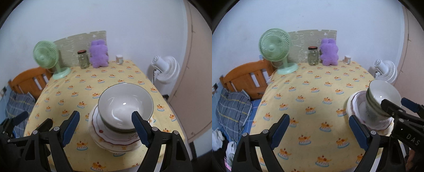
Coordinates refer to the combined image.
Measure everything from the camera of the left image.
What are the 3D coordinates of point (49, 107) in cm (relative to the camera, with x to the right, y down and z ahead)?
(-28.8, 8.4, 34.5)

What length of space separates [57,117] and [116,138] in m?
0.27

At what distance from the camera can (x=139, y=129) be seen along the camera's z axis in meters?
0.08

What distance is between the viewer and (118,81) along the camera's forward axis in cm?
45.5

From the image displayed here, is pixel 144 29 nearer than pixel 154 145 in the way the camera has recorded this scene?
No

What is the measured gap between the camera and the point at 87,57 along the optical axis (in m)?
0.59

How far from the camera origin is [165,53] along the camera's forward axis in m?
0.66

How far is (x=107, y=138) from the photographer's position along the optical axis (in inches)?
7.54

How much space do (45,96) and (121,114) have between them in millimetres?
466

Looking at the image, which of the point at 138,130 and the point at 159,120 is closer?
the point at 138,130

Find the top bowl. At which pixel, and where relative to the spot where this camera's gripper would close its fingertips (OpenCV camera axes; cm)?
(126,104), offset (5.3, 0.0, 7.7)

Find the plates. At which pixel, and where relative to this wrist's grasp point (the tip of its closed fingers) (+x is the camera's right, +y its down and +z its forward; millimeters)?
[112, 137], offset (18, 88, 61)

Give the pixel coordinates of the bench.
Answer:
(28,76)

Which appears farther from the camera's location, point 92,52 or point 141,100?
point 92,52

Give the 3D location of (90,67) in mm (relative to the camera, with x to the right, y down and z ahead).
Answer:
(-119, -180, 620)

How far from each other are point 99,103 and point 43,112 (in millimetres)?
338

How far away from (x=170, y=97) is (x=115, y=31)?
51.47 inches

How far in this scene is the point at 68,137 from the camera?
7.1 centimetres

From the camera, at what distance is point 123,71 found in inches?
21.33

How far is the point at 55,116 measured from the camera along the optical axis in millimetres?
302
